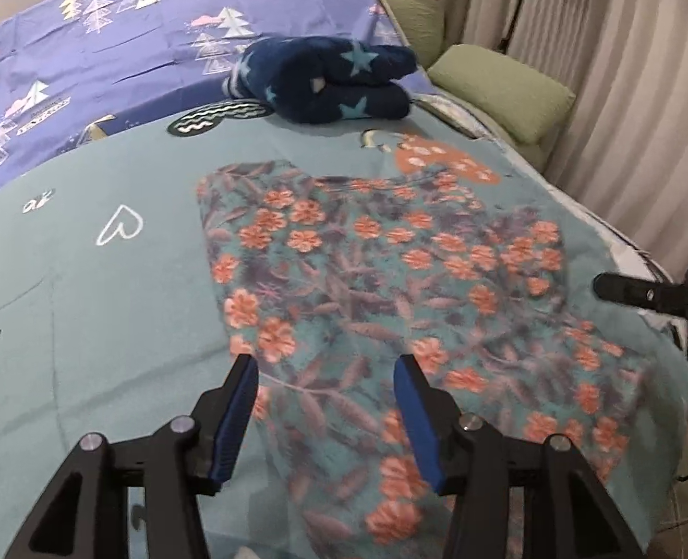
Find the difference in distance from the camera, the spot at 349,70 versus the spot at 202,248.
0.125 meters

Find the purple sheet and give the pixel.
129,41

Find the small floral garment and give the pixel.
381,287

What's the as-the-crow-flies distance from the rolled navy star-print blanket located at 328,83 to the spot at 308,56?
0.046 meters

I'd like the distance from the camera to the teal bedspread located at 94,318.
0.151 meters

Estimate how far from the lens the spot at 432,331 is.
0.158 meters

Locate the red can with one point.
I can't answer that: there isn't a red can in the photo.

